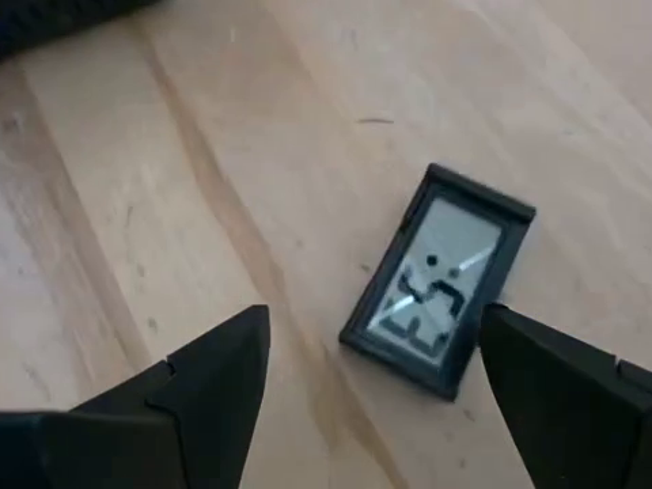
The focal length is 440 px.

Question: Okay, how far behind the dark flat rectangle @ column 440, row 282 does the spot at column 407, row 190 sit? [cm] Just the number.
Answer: 2.2

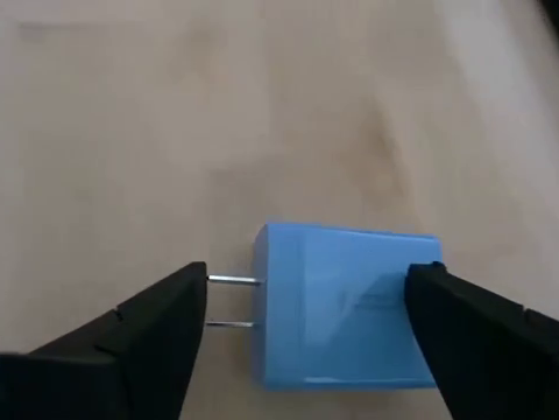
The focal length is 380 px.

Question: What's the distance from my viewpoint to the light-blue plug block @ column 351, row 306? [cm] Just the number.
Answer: 10.4

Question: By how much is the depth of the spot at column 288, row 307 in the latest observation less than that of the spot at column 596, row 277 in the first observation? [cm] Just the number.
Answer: 3.6

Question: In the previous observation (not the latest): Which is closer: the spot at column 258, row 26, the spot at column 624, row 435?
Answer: spot at column 624, row 435

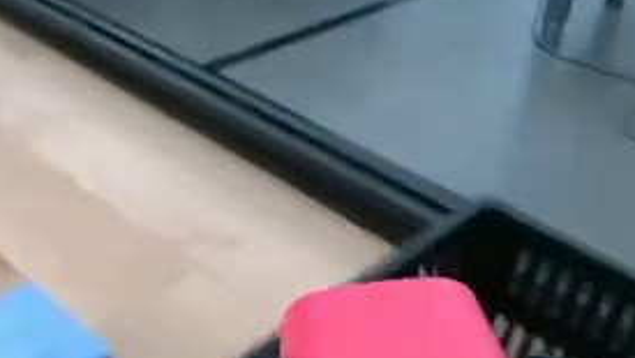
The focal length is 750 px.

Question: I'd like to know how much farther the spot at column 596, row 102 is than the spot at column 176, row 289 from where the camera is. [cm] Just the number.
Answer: 197.1

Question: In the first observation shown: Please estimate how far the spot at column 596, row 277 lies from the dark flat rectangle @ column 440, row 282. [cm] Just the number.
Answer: 5.4

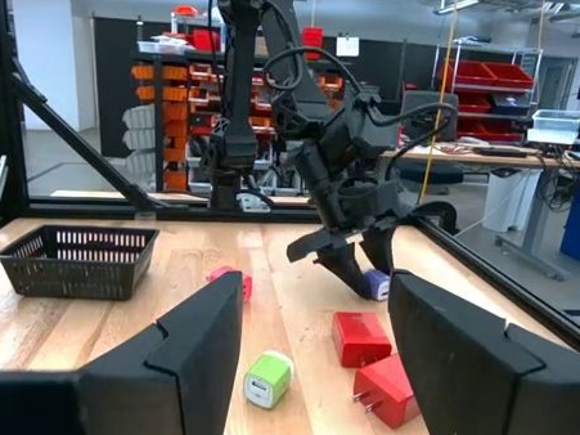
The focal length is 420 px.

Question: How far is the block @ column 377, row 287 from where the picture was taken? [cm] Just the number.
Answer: 51.9

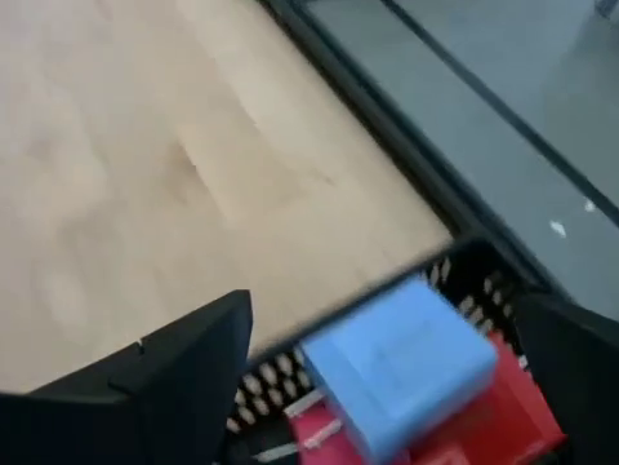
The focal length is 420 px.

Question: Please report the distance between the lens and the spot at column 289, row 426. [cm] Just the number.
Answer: 16.3

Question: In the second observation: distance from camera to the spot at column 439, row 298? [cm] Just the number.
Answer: 8.7

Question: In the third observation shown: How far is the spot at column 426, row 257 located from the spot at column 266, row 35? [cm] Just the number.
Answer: 232.0

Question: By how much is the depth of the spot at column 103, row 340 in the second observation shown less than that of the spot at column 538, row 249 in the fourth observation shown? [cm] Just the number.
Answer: 297.2

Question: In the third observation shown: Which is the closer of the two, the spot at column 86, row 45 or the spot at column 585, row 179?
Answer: spot at column 86, row 45

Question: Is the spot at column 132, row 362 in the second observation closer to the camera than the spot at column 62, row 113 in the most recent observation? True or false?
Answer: true

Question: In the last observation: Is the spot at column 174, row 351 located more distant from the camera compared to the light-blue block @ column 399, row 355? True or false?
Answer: false

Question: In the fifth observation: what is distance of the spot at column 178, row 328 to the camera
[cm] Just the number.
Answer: 8.1

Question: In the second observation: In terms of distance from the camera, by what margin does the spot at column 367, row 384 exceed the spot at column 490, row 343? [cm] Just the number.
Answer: 3.0

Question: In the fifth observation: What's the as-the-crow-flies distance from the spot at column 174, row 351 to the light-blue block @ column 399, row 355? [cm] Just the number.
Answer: 9.0

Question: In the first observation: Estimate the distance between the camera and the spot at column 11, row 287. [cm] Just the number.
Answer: 13.6

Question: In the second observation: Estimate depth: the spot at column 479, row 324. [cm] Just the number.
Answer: 7.3

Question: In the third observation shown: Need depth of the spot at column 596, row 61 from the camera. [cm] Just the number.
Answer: 245.5

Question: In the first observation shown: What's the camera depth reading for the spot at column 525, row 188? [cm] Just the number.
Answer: 14.7

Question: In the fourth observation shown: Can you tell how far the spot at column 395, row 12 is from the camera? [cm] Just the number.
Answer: 469.9

